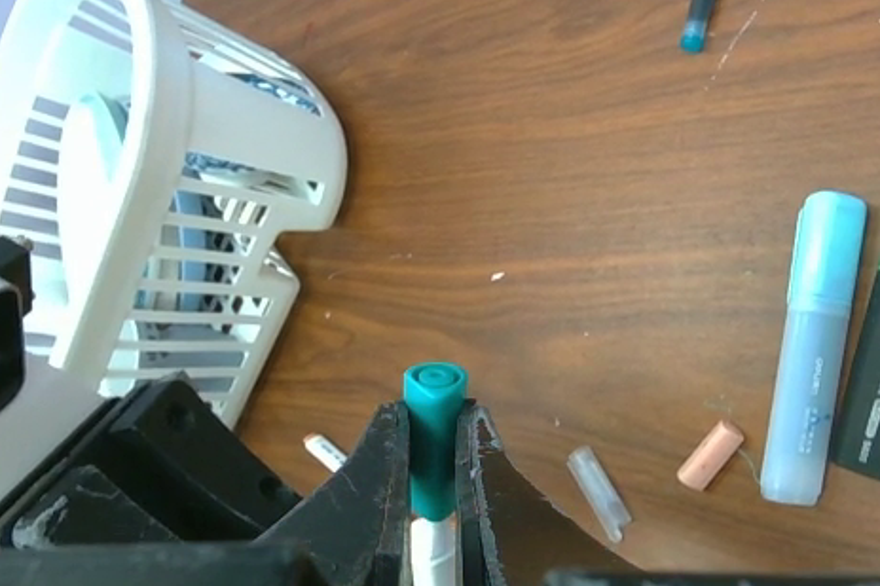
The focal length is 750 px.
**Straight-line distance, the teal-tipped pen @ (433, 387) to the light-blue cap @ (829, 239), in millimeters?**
Straight line: 204 mm.

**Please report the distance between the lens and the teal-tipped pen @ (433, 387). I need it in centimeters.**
Estimated at 13.6 cm.

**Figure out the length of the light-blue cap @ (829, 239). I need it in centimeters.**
4.0 cm.

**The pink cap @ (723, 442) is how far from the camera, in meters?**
About 0.304 m.

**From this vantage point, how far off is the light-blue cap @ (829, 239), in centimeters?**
It's about 27.3 cm away.

